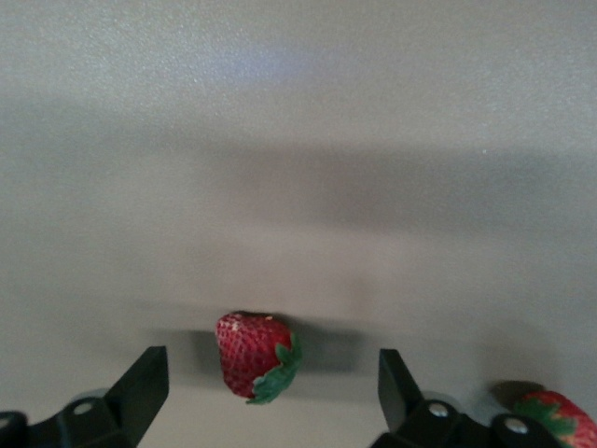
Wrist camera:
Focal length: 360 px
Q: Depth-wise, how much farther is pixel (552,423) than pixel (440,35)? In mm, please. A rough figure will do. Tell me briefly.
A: 21 mm farther.
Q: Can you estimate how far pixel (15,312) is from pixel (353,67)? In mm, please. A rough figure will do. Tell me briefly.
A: Just about 175 mm.
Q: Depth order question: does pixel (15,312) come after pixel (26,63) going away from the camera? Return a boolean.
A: true
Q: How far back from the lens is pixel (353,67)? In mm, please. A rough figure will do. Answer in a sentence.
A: It's 125 mm away.
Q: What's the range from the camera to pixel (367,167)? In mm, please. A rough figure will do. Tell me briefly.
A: Approximately 135 mm.
